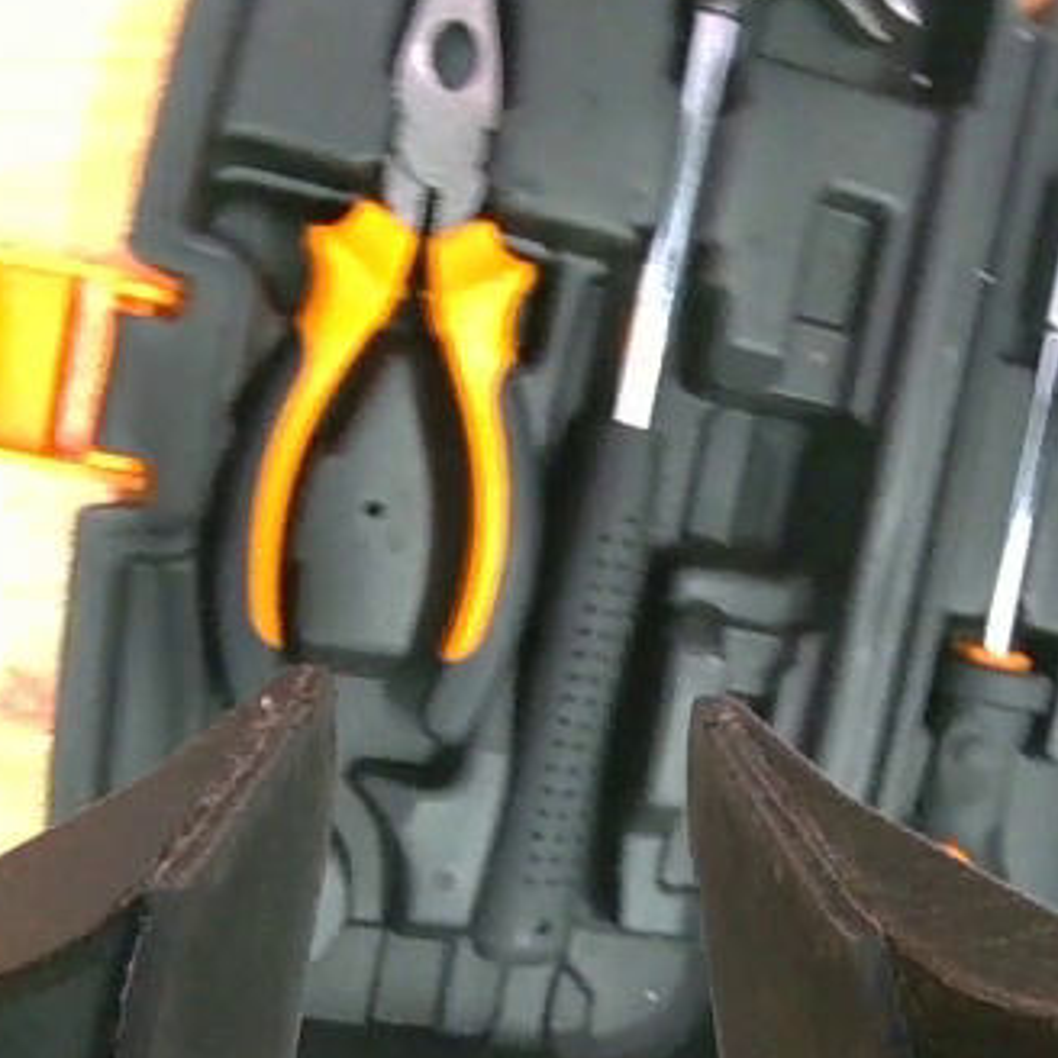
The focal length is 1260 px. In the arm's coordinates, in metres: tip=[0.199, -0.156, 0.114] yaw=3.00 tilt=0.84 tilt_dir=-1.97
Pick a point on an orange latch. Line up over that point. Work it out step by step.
Orange latch: at (11, 337)
Spot straight below the gripper: (390, 629)
Offset right in the image ~ -0.066 m
Offset up in the image ~ 0.051 m
Image right, in the arm's axes = (cos(yaw), sin(yaw)) = (cos(3.00), sin(3.00)) = (-0.990, 0.141)
Image up, in the arm's axes = (-sin(yaw), cos(yaw)) = (-0.141, -0.990)
Move = offset right * image right + offset up * image up = -0.066 * (-0.990, 0.141) + 0.051 * (-0.141, -0.990) = (0.058, -0.060) m
New position = tip + move = (0.199, -0.156) + (0.058, -0.060) = (0.257, -0.216) m
Distance to move = sqrt(0.058**2 + (-0.060)**2) = 0.083 m
Lined up before the move (within 0.02 m)? 0.083 >= 0.02, so no
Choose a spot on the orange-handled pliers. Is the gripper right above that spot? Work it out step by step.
Orange-handled pliers: at (424, 217)
Spot straight below the gripper: (390, 629)
Offset right in the image ~ 0.004 m
Offset up in the image ~ 0.073 m
Image right, in the arm's axes = (cos(yaw), sin(yaw)) = (cos(3.00), sin(3.00)) = (-0.990, 0.141)
Image up, in the arm's axes = (-sin(yaw), cos(yaw)) = (-0.141, -0.990)
Move = offset right * image right + offset up * image up = 0.004 * (-0.990, 0.141) + 0.073 * (-0.141, -0.990) = (-0.014, -0.072) m
New position = tip + move = (0.199, -0.156) + (-0.014, -0.072) = (0.185, -0.228) m
Distance to move = sqrt((-0.014)**2 + (-0.072)**2) = 0.073 m
Lined up (within 0.02 m)? 0.073 >= 0.02, so no
